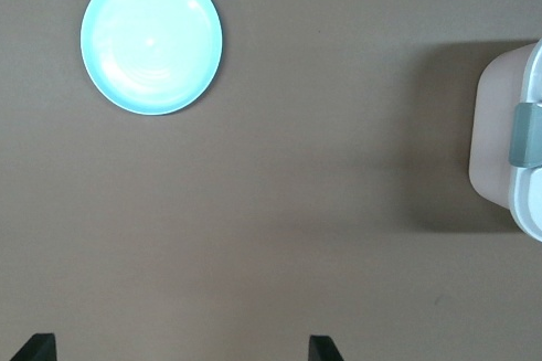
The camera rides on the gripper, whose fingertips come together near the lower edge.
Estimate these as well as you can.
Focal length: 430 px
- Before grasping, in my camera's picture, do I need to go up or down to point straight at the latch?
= up
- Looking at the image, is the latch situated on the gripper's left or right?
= right
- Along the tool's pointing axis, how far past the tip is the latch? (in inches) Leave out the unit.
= 10.7
